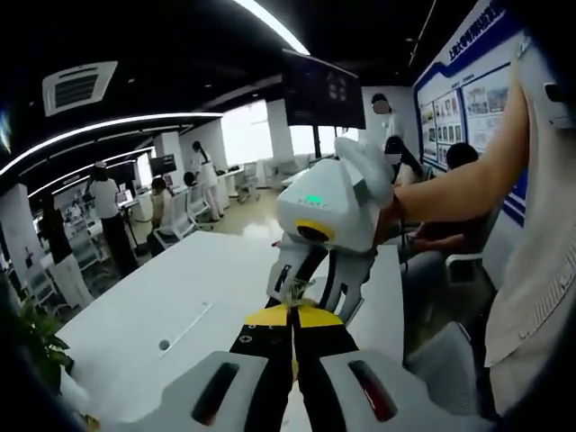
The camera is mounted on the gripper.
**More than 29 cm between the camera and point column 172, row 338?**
yes

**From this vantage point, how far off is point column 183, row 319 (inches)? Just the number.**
18.5

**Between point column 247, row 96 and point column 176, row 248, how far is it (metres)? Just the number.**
4.867

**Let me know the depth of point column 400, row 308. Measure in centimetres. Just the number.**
42.7

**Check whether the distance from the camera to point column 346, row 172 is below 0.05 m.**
no

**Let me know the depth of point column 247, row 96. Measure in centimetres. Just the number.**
435.8

